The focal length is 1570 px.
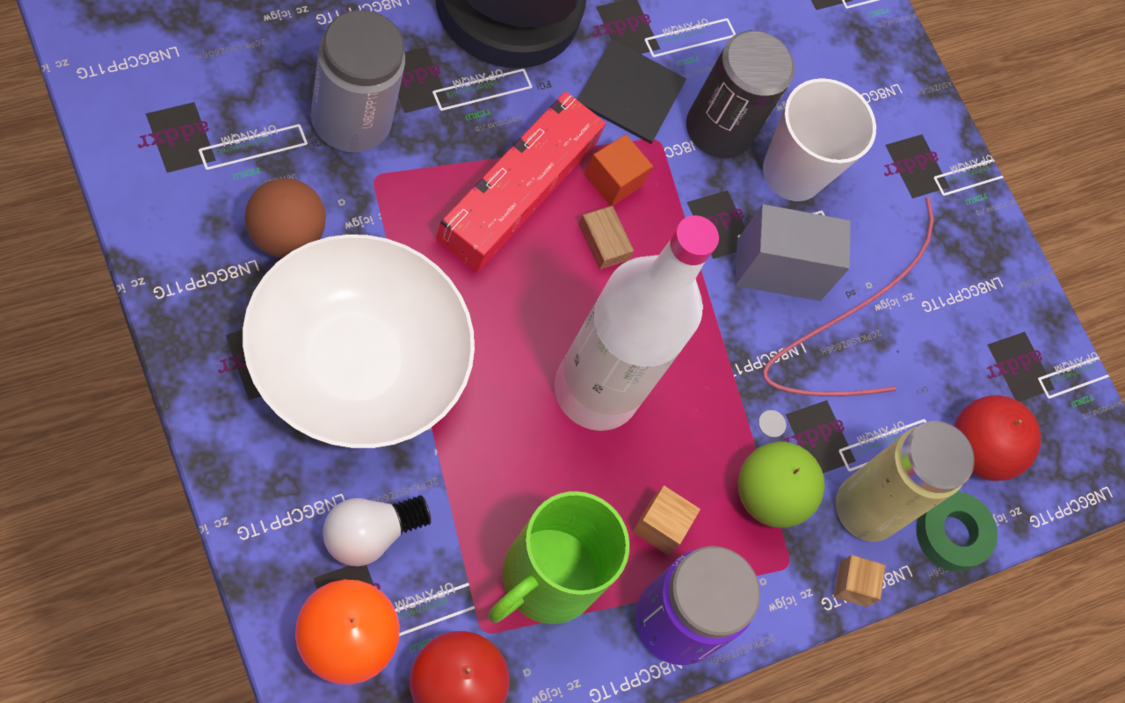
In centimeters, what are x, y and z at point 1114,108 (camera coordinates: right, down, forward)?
(98.3, -43.3, 280.4)

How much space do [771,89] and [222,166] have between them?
47.8 centimetres

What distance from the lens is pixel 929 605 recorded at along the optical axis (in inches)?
93.30

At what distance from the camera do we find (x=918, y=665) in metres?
2.330

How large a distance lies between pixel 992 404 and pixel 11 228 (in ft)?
4.968

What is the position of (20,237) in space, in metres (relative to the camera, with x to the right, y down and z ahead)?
(-0.787, -0.165, 2.286)

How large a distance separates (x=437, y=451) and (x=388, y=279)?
0.153 m

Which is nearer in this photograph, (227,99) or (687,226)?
(687,226)

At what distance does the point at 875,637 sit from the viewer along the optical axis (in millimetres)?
2333

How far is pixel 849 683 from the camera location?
2.298 metres

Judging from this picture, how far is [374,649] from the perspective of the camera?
3.821 feet

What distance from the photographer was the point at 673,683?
1.269 meters

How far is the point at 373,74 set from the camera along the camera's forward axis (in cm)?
127.7

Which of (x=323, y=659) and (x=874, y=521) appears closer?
(x=323, y=659)

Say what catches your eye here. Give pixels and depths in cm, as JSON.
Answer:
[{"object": "jar", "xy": [905, 481], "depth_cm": 122.9}]

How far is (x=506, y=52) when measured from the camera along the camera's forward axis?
4.679 ft

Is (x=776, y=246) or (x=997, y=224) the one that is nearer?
(x=776, y=246)

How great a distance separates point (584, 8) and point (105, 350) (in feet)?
3.566
